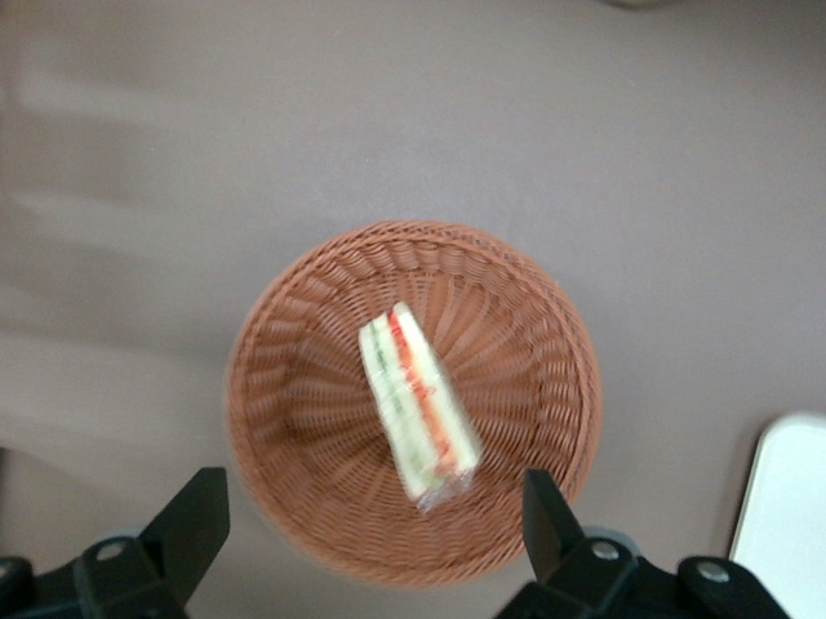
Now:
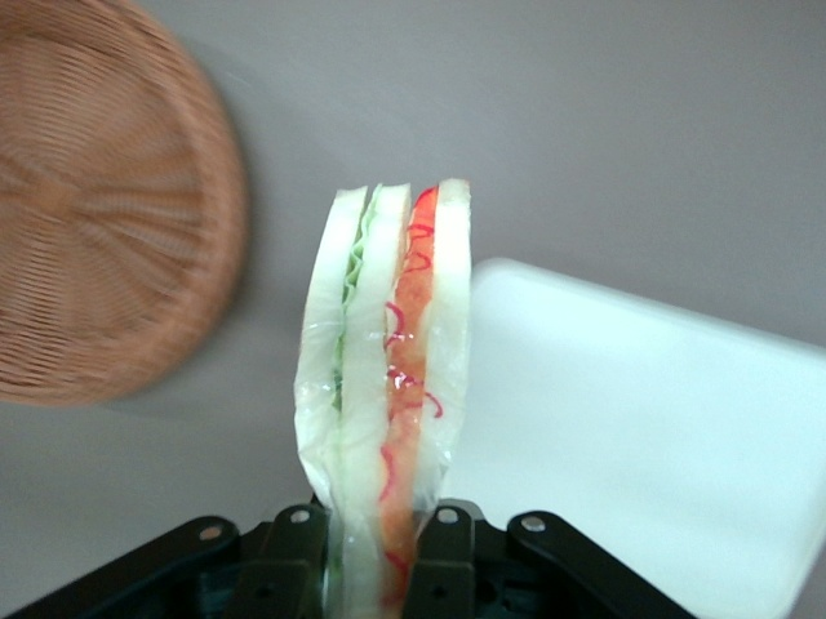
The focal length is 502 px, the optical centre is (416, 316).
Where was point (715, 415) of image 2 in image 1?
out of view
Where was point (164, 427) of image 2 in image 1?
[483, 585]
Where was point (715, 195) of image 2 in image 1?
out of view
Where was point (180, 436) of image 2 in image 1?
[497, 592]
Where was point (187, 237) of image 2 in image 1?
[516, 417]
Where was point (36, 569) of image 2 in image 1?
out of view
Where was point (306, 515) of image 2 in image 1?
on the gripper
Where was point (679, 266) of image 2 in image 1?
out of view
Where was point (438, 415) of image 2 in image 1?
moved
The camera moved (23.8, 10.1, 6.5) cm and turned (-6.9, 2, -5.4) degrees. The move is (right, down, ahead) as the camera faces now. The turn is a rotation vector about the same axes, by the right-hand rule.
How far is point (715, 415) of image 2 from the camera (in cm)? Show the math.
Same point in image 1: out of view, so can't triangulate
Estimated depth ≈ 43.0 cm
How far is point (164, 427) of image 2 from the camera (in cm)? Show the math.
Same point in image 1: (483, 585)
Lens distortion: small
Without the rotation = (483, 585) rotated by (6.9, -2, 5.4) degrees = (441, 515)
Shift in x = 441 - 164 = 277 px
Pixels from centre = 441 - 416 = 25 px
Depth = (focal length · move right - pixels from centre · move ahead) / shift = (502 · 23.8 - 25 · 6.5) / 277 = (11947.6 - 162.5) / 277 = 11785.1 / 277 = 42.5 cm
